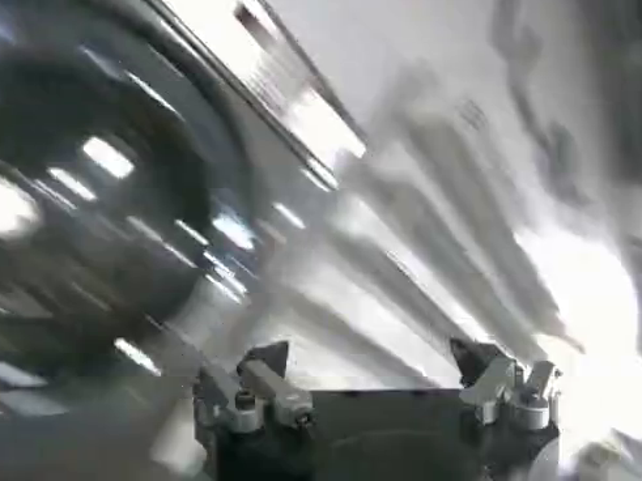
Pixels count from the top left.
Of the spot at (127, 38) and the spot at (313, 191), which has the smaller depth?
the spot at (127, 38)

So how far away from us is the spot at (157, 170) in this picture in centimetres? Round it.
about 69 centimetres

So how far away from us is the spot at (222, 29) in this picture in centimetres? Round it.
about 64 centimetres

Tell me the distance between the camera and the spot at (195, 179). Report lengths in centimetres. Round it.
about 70 centimetres

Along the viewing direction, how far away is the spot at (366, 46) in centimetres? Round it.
about 180 centimetres

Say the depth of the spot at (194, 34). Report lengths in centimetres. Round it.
about 62 centimetres

